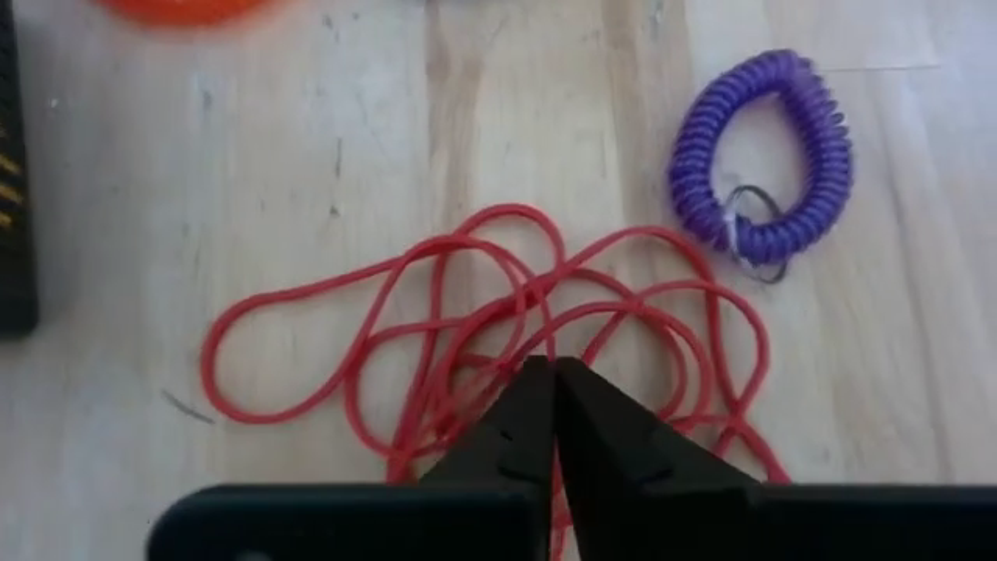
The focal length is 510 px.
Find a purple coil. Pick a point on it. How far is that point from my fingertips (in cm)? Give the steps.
Where the fingertips would meet: at (549, 373), depth ≈ 11.0 cm
Purple coil: at (776, 72), depth ≈ 13.2 cm
Forward = object depth − fingertip depth = 13.2 − 11.0 = 2.2 cm
Right of the fingertips ≈ 6.2 cm
Down from the fingertips ≈ -7.5 cm
Distance = √(forward² + right² + down²) = √(2.2² + 6.2² + (-7.5)²) = 10.0 cm
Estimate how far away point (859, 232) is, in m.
0.13
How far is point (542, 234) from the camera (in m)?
0.13
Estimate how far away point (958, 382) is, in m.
0.13
